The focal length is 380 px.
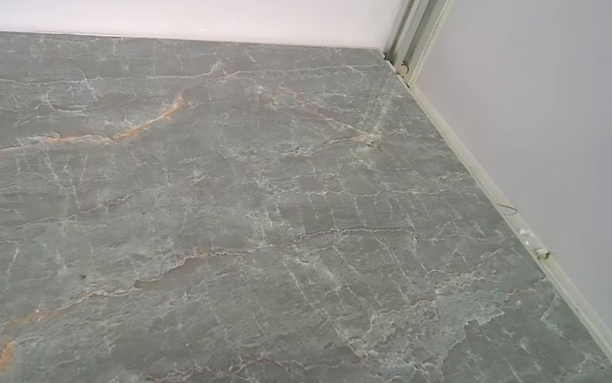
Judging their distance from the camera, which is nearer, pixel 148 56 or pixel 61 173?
pixel 61 173

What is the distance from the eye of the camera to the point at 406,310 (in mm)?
220

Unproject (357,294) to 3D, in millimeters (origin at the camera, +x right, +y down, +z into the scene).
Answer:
(26, 53, 218)

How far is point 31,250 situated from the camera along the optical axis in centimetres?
17.8

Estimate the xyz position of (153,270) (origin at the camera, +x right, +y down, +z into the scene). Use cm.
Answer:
(-8.2, 4.0, 19.1)

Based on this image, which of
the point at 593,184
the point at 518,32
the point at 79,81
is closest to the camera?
the point at 79,81

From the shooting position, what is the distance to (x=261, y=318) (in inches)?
7.53

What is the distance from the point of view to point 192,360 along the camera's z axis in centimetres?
16.6

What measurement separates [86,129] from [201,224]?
0.389 feet

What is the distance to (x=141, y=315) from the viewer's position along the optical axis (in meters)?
0.173

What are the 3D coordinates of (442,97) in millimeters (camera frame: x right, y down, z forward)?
(128, -85, 423)

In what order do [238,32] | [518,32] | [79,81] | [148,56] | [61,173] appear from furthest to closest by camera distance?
[238,32] → [518,32] → [148,56] → [79,81] → [61,173]

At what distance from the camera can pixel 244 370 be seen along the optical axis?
0.170m

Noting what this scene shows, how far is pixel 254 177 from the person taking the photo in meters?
0.263

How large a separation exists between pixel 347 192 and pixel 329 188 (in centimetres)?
1.3

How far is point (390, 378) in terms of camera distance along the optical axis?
0.189 m

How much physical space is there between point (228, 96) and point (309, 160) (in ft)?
0.307

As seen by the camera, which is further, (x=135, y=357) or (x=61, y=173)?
(x=61, y=173)

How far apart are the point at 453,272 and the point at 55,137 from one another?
27.3 centimetres

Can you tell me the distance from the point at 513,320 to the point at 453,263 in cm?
4.0

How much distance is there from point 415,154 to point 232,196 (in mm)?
158

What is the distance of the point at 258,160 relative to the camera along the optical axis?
27.7 cm
